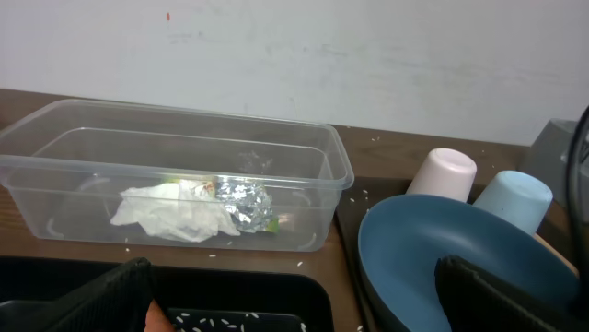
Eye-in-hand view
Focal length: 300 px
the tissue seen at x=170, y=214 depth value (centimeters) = 27
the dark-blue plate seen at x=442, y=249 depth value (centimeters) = 34
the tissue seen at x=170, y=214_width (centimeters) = 9
